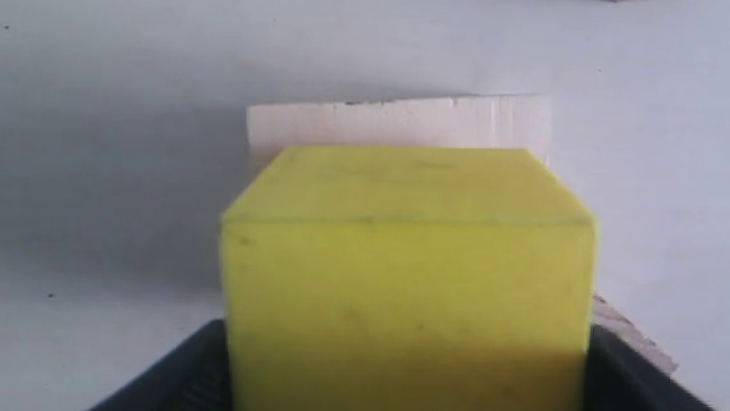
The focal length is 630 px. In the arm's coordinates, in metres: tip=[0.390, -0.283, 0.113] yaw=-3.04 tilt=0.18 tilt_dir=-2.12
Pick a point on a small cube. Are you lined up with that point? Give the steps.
Small cube: pixel (407, 286)
Where the gripper would land: (416, 368)
Gap right in the image ≈ -0.004 m
Gap up in the image ≈ 0.023 m
Image right, in the arm's axes = (cos(yaw), sin(yaw)) = (cos(-3.04), sin(-3.04)) = (-0.995, -0.101)
Image up, in the arm's axes = (-sin(yaw), cos(yaw)) = (0.101, -0.995)
Move = gap right × image right + gap up × image up = -0.004 × (-0.995, -0.101) + 0.023 × (0.101, -0.995) = (0.006, -0.022) m
Target = tip + move = (0.390, -0.283) + (0.006, -0.022) = (0.396, -0.305) m
Distance to move = √(0.006² + (-0.022)²) = 0.023 m
Lined up (within 0.02 m)? 0.023 ≥ 0.02, so no
